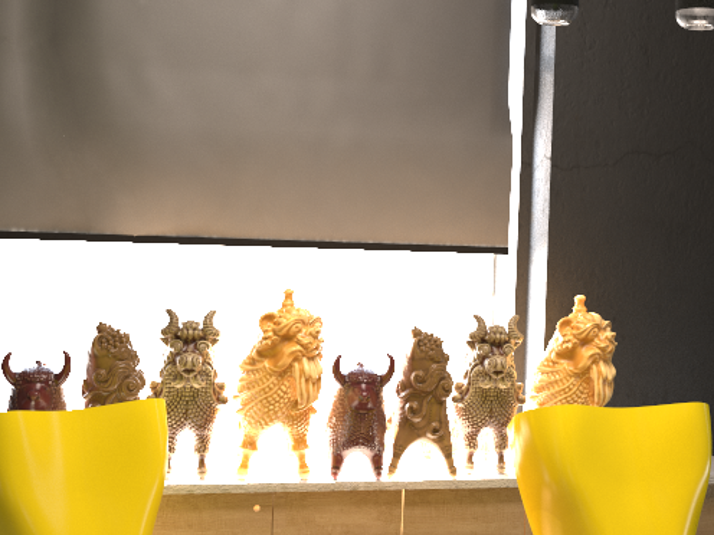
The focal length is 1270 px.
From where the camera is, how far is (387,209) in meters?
5.05

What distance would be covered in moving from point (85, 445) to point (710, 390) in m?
2.69

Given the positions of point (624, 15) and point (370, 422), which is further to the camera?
point (624, 15)

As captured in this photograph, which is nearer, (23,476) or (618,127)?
(23,476)

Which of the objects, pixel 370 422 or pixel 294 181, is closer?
pixel 370 422

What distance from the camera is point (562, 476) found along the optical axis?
3833mm

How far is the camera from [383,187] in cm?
504

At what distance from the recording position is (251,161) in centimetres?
492

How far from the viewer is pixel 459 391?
15.0 ft

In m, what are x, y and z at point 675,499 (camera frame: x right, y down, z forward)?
(0.98, 0.71, 3.93)

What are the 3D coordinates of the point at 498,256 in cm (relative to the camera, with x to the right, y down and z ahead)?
(60, -5, 540)

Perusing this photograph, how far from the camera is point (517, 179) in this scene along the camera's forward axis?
5.19 metres

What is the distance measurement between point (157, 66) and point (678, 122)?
208 cm

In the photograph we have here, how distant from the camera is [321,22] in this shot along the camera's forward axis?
4956 mm

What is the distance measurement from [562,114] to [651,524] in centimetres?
175

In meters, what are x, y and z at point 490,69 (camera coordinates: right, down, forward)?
(0.54, -0.80, 5.12)

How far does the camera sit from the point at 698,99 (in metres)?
5.09

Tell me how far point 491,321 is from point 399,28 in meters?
1.33

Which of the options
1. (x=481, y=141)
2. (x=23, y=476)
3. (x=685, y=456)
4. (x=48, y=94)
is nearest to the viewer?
(x=23, y=476)

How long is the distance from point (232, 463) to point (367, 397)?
63 cm

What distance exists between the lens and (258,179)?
493 cm

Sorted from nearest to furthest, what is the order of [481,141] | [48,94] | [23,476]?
[23,476] < [48,94] < [481,141]

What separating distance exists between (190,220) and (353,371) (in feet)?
3.14
